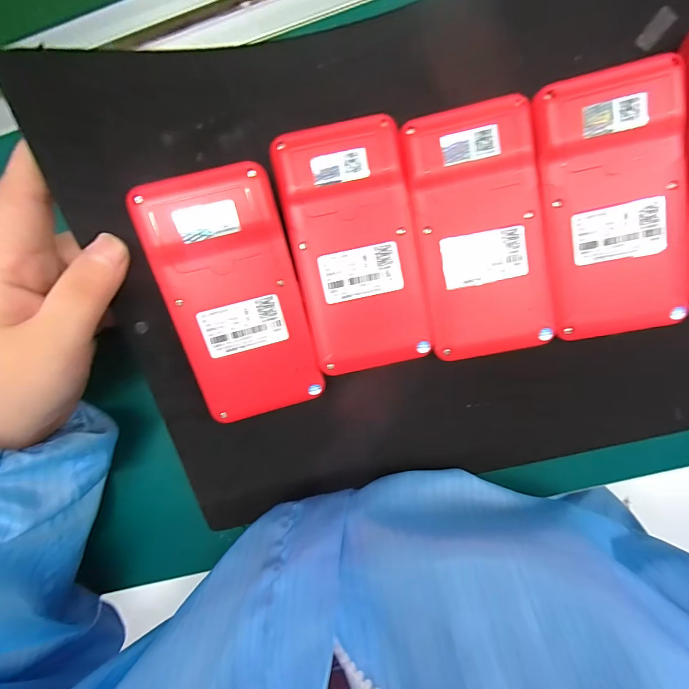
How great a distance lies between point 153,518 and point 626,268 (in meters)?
0.340

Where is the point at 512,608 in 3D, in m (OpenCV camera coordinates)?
(0.061, 0.096, 0.133)

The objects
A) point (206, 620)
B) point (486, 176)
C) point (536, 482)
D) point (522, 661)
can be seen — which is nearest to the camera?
point (522, 661)

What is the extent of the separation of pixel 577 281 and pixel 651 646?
0.146m

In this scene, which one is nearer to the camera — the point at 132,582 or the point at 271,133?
the point at 271,133

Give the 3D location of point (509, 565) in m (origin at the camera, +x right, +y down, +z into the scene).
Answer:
(0.063, 0.085, 0.141)

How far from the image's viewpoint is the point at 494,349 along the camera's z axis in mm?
191

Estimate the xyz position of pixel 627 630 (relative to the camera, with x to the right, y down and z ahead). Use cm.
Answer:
(9.5, 9.6, 12.4)

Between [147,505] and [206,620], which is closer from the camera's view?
[206,620]

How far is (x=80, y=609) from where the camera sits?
0.789ft

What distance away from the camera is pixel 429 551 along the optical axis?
149mm

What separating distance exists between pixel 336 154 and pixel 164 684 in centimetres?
22.8

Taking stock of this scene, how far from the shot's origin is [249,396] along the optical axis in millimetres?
194

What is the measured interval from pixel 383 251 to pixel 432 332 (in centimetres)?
4.9

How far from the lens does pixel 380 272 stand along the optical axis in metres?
0.184

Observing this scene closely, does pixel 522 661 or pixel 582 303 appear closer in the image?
pixel 522 661

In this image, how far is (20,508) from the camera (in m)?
0.182

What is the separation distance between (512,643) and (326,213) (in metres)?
0.188

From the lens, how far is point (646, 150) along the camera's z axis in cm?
16.4

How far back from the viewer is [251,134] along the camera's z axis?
0.182 m

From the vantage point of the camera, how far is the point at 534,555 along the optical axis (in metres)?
0.143

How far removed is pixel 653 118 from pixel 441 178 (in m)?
0.091

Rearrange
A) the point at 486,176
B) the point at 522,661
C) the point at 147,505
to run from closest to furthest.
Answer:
1. the point at 522,661
2. the point at 486,176
3. the point at 147,505
